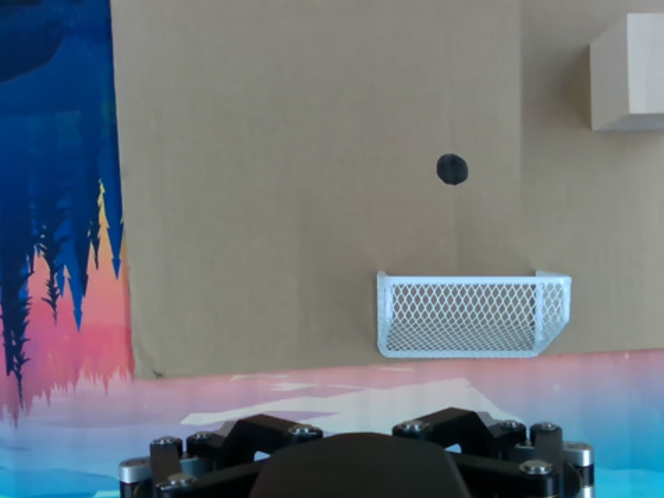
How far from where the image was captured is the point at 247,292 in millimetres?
442

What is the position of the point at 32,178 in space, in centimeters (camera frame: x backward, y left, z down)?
(-45.0, 20.8, -4.9)

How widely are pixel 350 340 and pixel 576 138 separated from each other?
21.2 cm

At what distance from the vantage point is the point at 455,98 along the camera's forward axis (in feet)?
1.432

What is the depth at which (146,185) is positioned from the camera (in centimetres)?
44.3

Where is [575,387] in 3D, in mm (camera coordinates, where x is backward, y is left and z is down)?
(-439, -173, 98)

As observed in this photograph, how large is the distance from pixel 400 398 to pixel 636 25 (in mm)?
284

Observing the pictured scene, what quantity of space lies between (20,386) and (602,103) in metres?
0.445

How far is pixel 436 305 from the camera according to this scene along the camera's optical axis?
0.391 m

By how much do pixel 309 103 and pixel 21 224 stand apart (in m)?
0.218

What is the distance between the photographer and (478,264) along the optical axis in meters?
0.437

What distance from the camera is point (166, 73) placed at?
443 millimetres

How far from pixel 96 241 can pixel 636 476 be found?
1.366ft

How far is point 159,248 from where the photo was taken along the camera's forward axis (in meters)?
0.443

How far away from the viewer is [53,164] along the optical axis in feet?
1.474

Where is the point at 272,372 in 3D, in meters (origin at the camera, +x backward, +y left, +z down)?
(-0.445, 0.042, 0.087)

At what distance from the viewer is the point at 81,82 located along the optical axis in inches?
17.64

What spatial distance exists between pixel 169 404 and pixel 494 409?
0.230 m
